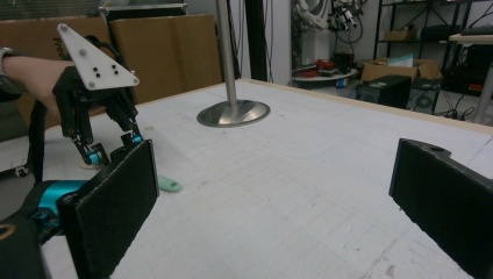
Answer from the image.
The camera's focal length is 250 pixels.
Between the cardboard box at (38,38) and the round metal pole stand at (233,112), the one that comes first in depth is the round metal pole stand.
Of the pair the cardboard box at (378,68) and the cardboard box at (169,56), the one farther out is the cardboard box at (378,68).
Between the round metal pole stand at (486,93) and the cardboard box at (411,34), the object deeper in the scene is the cardboard box.
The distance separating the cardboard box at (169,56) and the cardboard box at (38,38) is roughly 629 millimeters.
